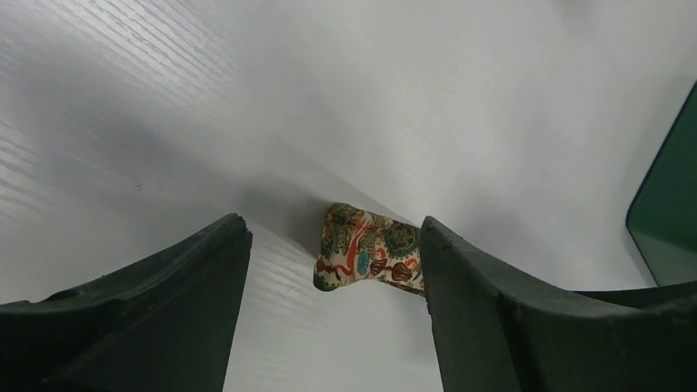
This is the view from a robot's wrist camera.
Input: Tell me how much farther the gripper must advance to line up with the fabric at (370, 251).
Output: About 1.6 cm along the axis.
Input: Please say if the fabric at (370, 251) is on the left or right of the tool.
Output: For the fabric at (370, 251), it's right.
